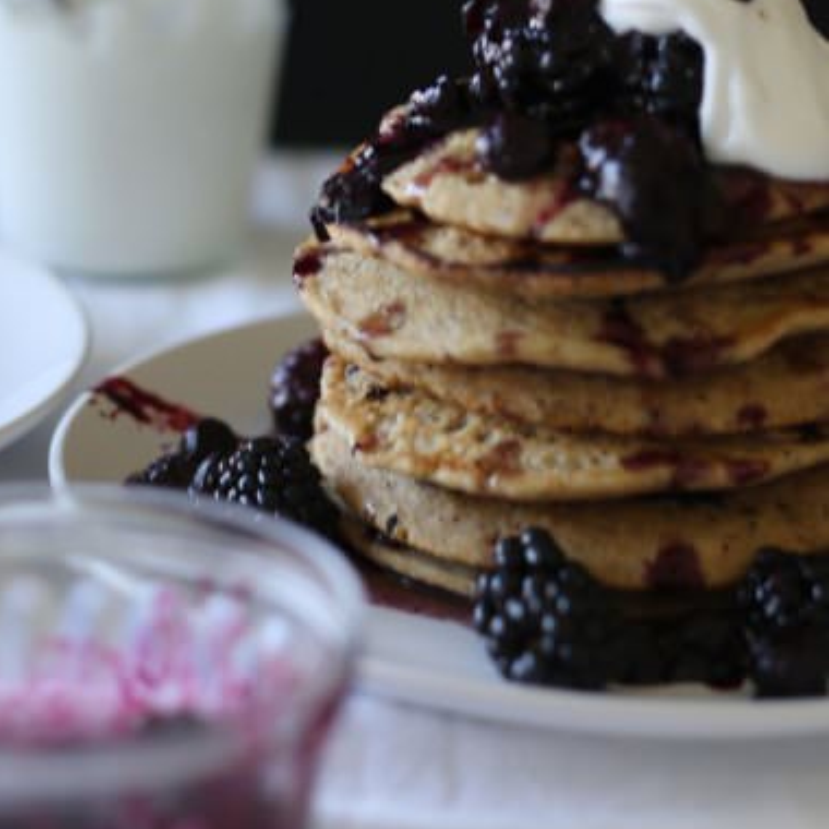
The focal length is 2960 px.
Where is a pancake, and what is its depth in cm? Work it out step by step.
Location: (467, 577)
Endpoints: (345, 542), (725, 607)
Apparent size = √((725 − 345)² + (607 − 542)²) = 386 px
True size ≈ 6.2 cm
Depth = focal length × true size ÷ apparent size = 2960 × 6.2 ÷ 386 = 47.5 cm
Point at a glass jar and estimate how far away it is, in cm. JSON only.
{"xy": [123, 66], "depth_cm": 69.6}
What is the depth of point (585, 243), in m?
0.459
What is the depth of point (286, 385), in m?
0.553
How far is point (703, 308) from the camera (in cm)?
46.6
